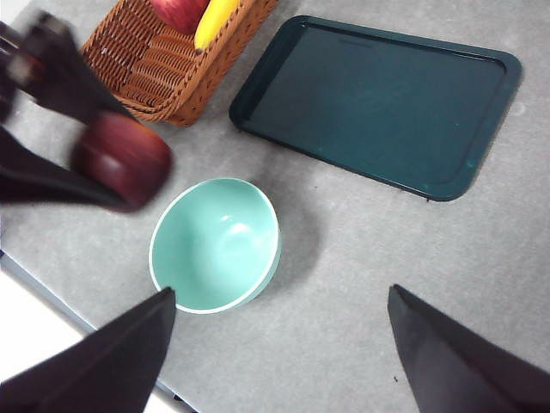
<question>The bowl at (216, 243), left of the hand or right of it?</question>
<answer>left</answer>
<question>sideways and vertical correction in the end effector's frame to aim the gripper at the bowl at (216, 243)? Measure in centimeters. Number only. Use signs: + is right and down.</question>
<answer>-6, +10</answer>
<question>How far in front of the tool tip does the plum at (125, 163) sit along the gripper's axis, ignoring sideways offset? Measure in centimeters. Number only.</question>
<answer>9</answer>
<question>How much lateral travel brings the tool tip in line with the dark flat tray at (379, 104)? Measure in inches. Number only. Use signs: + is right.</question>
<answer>+4</answer>
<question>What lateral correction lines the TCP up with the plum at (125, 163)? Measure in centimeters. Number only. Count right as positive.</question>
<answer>-8</answer>
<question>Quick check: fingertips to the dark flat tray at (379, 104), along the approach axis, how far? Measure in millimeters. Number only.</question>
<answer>298</answer>
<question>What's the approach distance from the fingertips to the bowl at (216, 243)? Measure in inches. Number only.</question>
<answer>9</answer>
